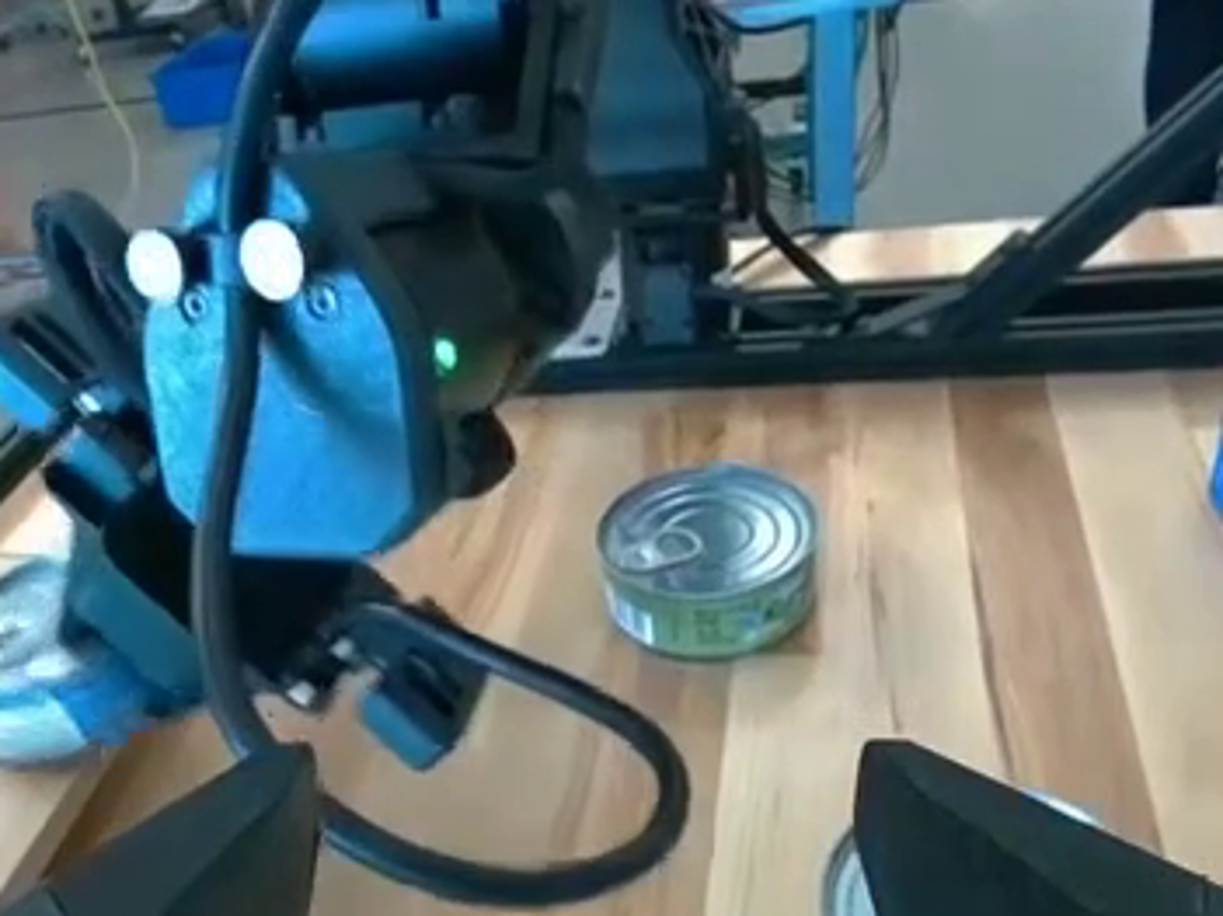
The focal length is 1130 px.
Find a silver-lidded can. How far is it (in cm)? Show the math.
Pixel: (712, 527)
Opposite edges: (601, 560), (813, 560)
Size in the image = 813 − 601 = 212 px
True size ≈ 8.0 cm
Depth = focal length × true size / size in the image = 1130 × 8.0 / 212 = 42.6 cm
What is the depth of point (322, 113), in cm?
24.9
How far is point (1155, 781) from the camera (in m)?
0.352
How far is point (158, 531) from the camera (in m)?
0.318
